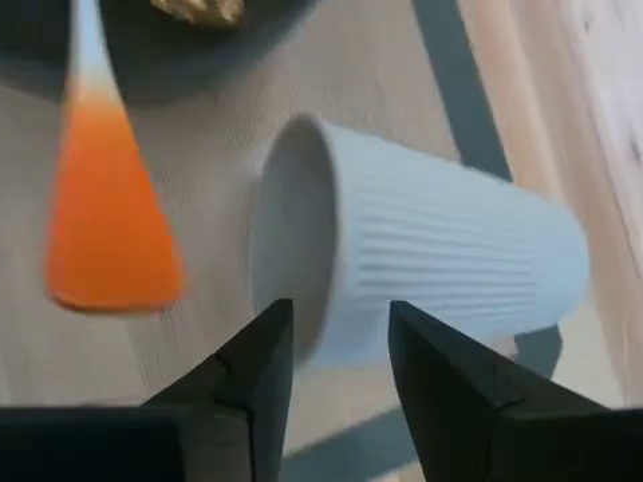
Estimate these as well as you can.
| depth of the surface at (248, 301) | 6.9 in |
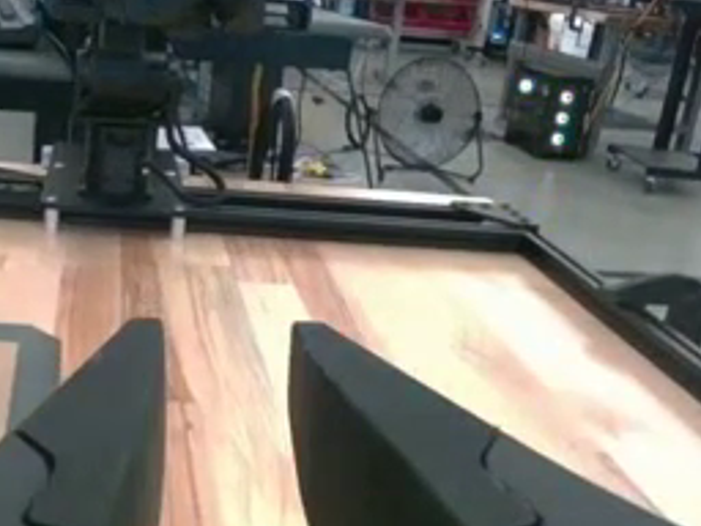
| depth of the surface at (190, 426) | 18.4 in |
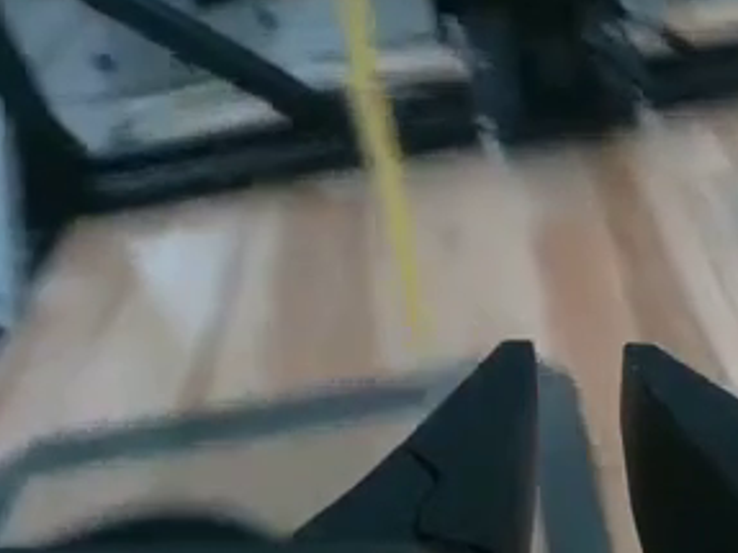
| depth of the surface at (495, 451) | 2.9 in |
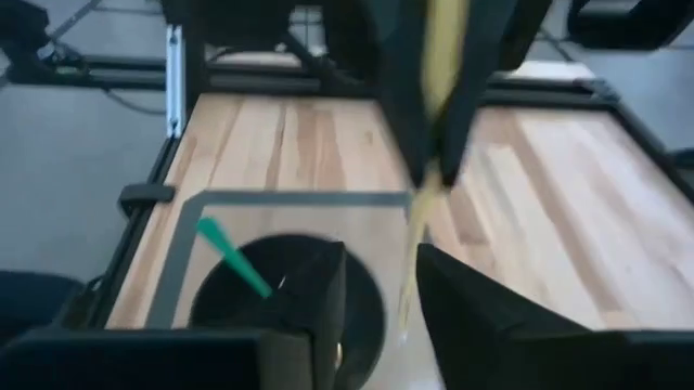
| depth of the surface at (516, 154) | 21.1 in |
